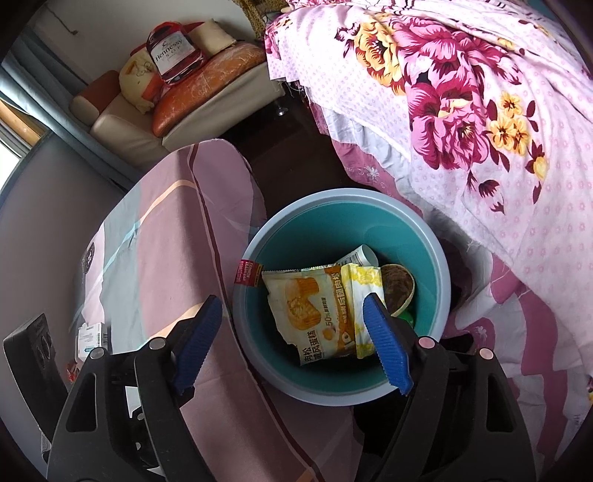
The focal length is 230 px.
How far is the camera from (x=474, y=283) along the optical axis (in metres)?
0.256

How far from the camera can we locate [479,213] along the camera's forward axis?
165mm

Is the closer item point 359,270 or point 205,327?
point 205,327

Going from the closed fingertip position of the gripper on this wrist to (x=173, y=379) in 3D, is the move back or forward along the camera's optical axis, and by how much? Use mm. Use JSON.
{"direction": "back", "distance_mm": 71}

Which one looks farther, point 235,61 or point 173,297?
point 235,61

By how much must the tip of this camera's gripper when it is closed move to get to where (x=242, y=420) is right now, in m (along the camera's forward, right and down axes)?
(0.019, -0.046, 0.122)

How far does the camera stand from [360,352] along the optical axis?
0.263m

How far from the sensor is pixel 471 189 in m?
0.162

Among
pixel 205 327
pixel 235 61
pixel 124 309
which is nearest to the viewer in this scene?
pixel 205 327

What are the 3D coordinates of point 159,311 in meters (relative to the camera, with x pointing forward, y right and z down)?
(0.226, -0.158, 0.085)

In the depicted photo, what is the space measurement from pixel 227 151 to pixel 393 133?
365 millimetres

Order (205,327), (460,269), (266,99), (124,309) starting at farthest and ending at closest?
(266,99)
(460,269)
(124,309)
(205,327)

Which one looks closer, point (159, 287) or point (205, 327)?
point (205, 327)

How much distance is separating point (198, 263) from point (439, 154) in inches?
11.33

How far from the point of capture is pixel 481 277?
0.223 metres

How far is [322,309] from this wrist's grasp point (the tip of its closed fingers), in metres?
0.163

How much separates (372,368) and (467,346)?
30.6cm

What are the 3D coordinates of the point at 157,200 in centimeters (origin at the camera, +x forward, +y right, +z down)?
(32.1, -22.2, -6.4)

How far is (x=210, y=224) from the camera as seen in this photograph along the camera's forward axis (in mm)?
309

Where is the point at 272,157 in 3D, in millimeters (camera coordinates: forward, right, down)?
(1039, -98, -393)

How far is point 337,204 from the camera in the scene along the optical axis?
0.892ft

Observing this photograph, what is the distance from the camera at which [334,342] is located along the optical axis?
10.28 inches

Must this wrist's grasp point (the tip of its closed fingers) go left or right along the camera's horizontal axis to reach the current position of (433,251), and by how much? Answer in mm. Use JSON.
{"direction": "right", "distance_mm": 136}

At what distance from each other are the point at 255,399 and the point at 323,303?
149 mm

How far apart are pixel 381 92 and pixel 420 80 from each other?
3.18 inches

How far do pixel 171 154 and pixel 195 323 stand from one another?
40.5 cm

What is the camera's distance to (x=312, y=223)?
298 millimetres
